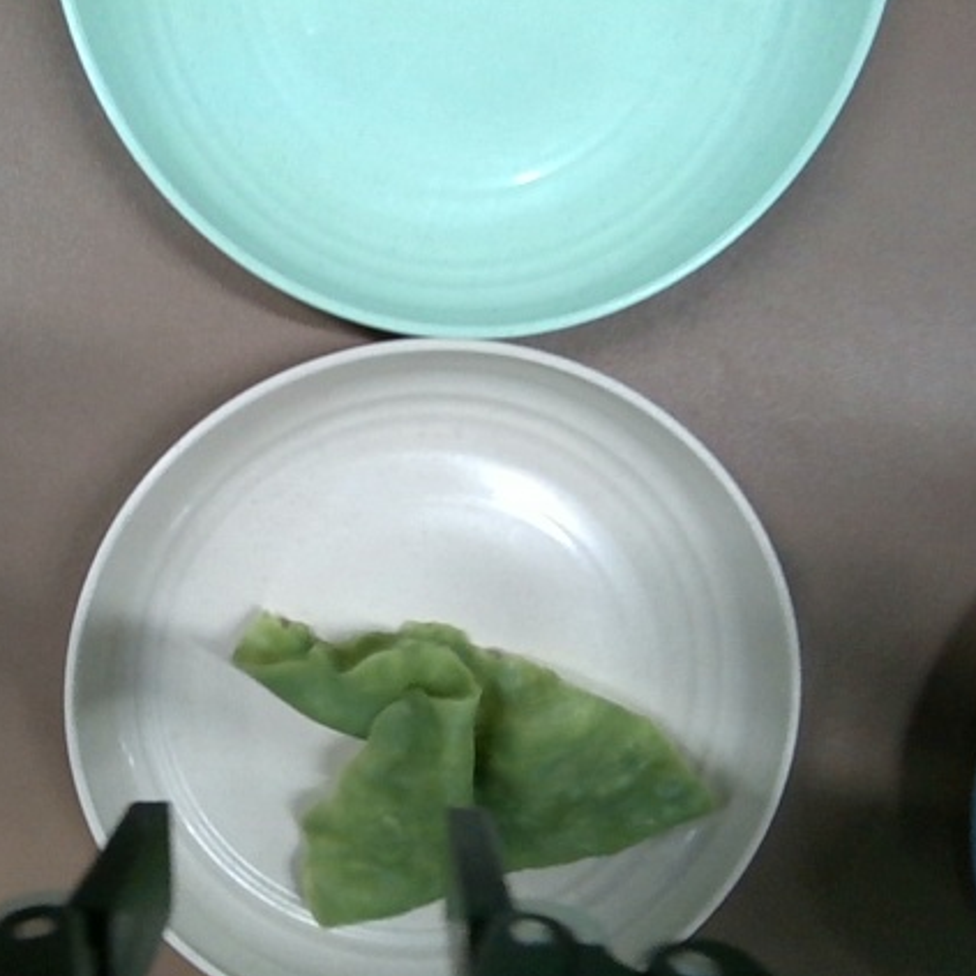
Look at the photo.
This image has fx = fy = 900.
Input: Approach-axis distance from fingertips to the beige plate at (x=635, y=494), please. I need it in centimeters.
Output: 8.1 centimeters
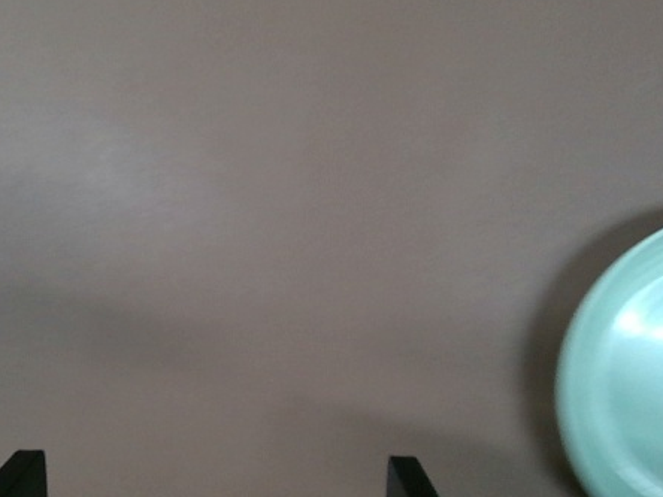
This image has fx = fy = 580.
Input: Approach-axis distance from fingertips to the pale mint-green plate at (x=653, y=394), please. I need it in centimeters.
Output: 15.8 centimeters
